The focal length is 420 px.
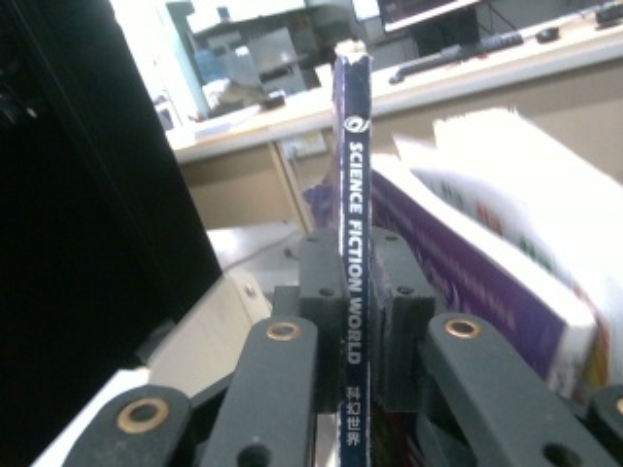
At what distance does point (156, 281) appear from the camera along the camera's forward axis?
5.075 feet

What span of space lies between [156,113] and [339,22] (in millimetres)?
2597

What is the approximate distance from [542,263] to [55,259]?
1.443 metres

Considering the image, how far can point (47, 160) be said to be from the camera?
129.9cm

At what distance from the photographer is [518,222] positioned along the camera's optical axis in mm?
143

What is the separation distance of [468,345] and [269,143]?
159.8cm

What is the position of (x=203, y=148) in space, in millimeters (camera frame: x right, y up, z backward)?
(-436, 342, -1708)

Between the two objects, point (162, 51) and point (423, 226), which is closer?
point (423, 226)

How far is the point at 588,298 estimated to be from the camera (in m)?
0.108

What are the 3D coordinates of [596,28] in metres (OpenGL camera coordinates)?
(0.857, 0.618, -1.267)

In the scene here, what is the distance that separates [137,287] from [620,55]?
5.584ft

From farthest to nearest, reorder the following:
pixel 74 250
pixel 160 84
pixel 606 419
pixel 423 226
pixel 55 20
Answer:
1. pixel 160 84
2. pixel 74 250
3. pixel 55 20
4. pixel 423 226
5. pixel 606 419

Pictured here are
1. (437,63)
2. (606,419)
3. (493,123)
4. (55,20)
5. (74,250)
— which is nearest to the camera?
(606,419)

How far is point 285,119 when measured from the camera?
1.576m

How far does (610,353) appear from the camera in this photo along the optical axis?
0.333ft

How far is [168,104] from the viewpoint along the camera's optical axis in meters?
4.179

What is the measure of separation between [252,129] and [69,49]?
0.635m

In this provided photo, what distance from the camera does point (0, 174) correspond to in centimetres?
117.2

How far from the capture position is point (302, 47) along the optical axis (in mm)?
3612

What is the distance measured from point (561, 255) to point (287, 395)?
3.88 inches

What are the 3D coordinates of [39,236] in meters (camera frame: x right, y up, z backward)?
(-0.813, -0.009, -1.256)

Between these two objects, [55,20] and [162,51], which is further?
[162,51]

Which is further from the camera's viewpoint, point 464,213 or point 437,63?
point 437,63
